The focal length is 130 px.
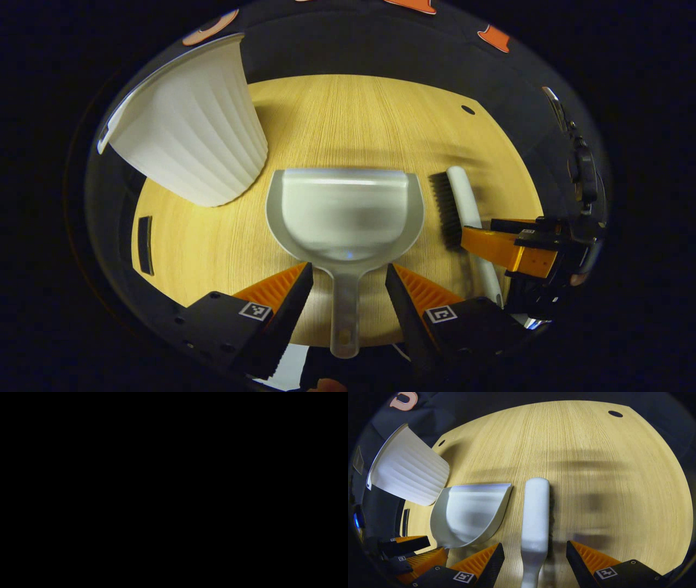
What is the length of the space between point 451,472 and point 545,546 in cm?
34.8

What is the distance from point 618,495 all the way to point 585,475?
0.07 meters

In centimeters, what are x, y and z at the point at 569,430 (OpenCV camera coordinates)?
(11.7, -17.2, 26.3)

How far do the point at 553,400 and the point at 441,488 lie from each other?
1.744 ft

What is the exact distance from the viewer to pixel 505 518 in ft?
0.71

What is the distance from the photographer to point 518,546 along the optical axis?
0.612 feet

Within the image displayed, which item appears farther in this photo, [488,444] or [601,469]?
[488,444]

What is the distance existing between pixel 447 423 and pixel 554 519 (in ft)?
2.29

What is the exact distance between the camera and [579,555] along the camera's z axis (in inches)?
3.90

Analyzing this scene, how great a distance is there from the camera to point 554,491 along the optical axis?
0.21m

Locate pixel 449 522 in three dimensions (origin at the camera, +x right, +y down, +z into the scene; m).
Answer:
(-0.177, 0.087, 0.254)

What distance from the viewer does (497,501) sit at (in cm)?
23.6

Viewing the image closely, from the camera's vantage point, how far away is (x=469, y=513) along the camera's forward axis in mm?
248

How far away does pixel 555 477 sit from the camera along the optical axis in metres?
0.22

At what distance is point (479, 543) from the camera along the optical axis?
20.5 cm

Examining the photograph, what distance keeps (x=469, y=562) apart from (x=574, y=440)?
1.020 ft

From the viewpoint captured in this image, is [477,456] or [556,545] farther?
[477,456]

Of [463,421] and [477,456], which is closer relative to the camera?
[477,456]

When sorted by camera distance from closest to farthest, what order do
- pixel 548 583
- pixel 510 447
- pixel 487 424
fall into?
pixel 548 583, pixel 510 447, pixel 487 424

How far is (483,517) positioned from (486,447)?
0.23 m

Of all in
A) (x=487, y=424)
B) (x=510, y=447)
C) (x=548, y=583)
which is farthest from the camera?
(x=487, y=424)

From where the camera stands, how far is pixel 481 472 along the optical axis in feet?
0.95

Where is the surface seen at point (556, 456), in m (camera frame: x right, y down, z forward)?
(0.071, -0.080, 0.240)
